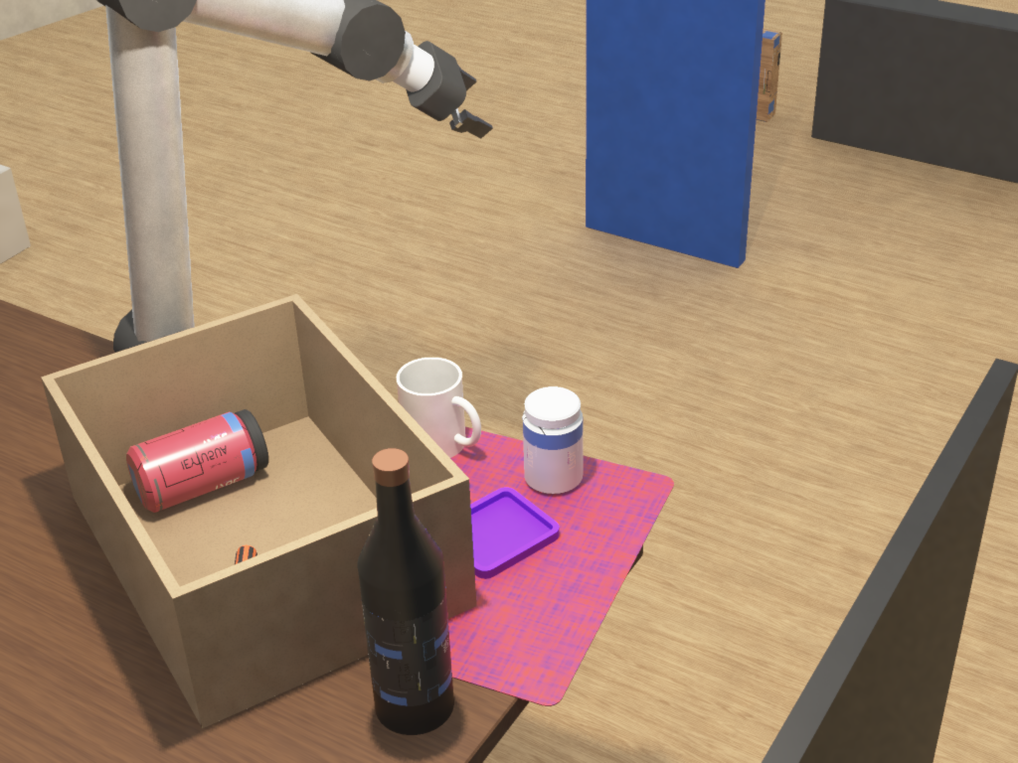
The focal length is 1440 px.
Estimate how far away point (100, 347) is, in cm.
189.5
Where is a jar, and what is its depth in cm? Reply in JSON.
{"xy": [553, 440], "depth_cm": 157.1}
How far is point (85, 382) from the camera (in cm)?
156.4
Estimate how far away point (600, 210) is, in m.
3.595
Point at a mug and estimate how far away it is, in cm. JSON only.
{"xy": [437, 406], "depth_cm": 163.3}
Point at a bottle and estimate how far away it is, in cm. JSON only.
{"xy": [405, 608], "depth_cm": 125.3}
